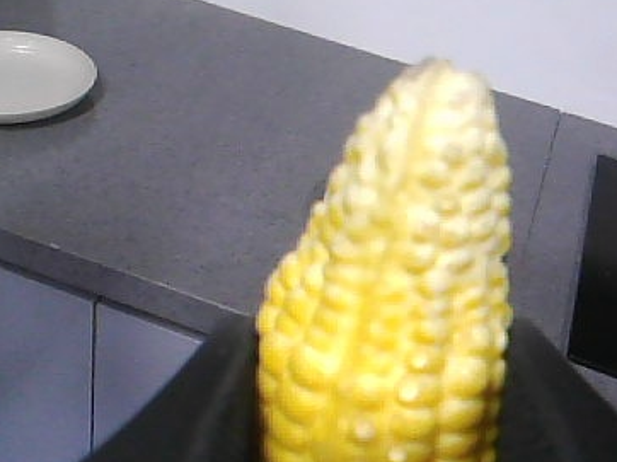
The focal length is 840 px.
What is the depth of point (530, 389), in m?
0.099
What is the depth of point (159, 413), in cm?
9.1
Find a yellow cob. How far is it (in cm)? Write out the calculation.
Position in the image: (386, 314)
Edge pixels: (260, 329), (505, 340)
Size in pixels = √((505 - 260)² + (340 - 329)²) = 245 px
Actual size ≈ 3.3 cm
Depth = focal length × actual size / size in pixels = 840 × 3.3 / 245 = 11.3 cm
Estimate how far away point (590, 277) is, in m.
0.886
